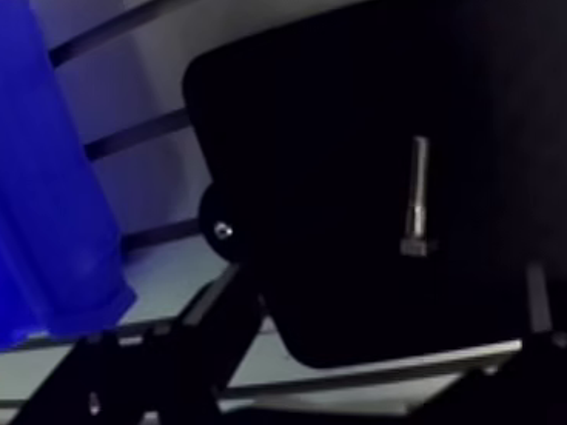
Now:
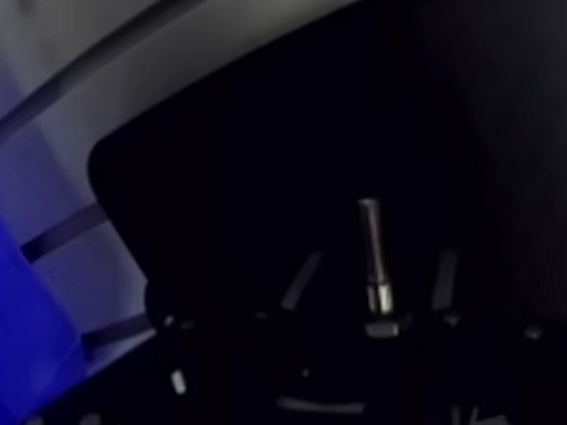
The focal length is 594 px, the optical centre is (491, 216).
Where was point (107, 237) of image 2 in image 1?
[174, 145]
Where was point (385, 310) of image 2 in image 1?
[418, 233]
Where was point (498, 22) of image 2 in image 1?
[545, 16]
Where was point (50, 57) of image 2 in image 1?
out of view
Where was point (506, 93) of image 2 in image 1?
[542, 71]
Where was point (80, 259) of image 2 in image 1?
[143, 163]
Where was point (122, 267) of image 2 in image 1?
[182, 174]
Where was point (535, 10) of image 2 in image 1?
out of view
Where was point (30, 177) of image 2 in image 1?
[112, 83]
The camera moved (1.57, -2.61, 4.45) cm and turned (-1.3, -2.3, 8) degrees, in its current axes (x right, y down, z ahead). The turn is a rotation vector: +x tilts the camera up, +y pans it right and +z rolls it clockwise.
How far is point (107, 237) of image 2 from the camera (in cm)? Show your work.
Match in image 1: (174, 145)
Lens distortion: too large to triangulate
Depth ≈ 19.7 cm
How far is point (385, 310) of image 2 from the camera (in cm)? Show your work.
Match in image 1: (418, 233)
Lens distortion: small
With the camera's turn undone = (418, 233) rotated by (1.3, 2.3, -8) degrees = (444, 228)
Shift in y = 228 − 310 = -82 px
Pixels from centre = 228 − 216 = 12 px
Depth = (focal length × move down − pixels from centre × move ahead) ÷ shift = (594 × (-2.61) − 12 × 4.45) ÷ (-82) = (-1550.34 − 53.4) ÷ (-82) = -1603.74 ÷ (-82) = 19.6 cm
